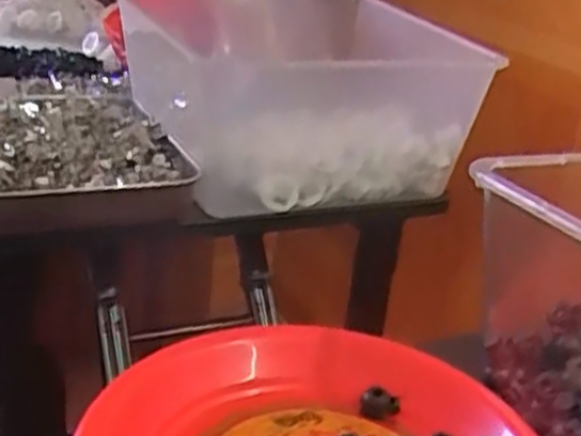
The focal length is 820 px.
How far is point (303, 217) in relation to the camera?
747 mm

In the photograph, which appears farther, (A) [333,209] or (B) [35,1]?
(B) [35,1]

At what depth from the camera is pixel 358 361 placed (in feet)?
1.561

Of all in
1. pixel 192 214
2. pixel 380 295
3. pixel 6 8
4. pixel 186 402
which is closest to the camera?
pixel 186 402

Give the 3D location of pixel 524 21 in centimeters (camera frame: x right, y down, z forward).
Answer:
(33.7, -28.1, 116.8)

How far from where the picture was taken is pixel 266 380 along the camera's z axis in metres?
0.469

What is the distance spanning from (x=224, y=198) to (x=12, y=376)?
0.335 m

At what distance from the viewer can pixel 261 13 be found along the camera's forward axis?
40.20 inches

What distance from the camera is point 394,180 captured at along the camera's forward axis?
0.766 meters

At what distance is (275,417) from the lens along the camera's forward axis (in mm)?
448

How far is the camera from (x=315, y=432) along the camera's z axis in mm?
439

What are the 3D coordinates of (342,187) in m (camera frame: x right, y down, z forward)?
(0.047, -0.028, 0.739)

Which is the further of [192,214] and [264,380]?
[192,214]

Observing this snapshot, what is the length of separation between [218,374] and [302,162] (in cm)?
28.8

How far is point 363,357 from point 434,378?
0.143ft

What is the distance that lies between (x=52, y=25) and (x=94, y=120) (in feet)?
1.497

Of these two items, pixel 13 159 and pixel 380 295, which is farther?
pixel 380 295

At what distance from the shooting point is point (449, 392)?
0.447 m

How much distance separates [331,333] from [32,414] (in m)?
0.501

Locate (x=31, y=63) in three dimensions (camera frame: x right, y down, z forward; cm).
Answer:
(-30.7, -18.3, 98.0)

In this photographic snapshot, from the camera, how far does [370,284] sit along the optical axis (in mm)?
848

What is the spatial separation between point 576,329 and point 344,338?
0.459 feet

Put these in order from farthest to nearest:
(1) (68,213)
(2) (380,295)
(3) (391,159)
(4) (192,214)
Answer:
(2) (380,295)
(3) (391,159)
(4) (192,214)
(1) (68,213)
